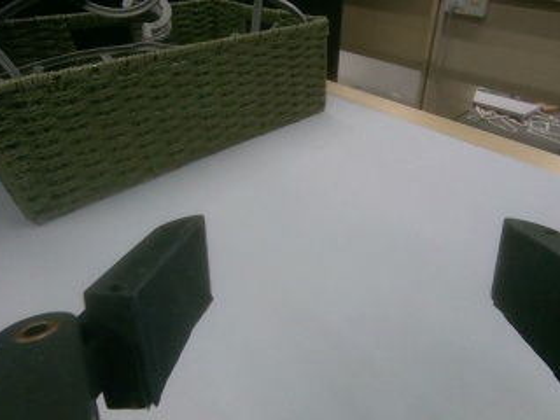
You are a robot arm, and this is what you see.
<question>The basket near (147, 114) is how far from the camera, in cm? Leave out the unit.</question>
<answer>37.4</answer>
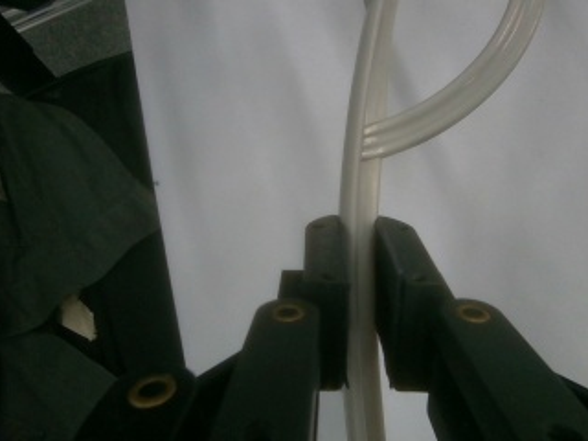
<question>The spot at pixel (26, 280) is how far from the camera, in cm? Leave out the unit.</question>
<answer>31.4</answer>
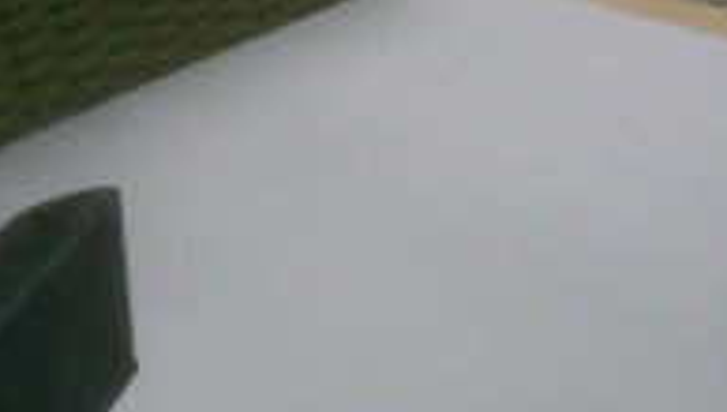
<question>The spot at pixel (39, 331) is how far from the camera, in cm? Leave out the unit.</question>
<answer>7.5</answer>
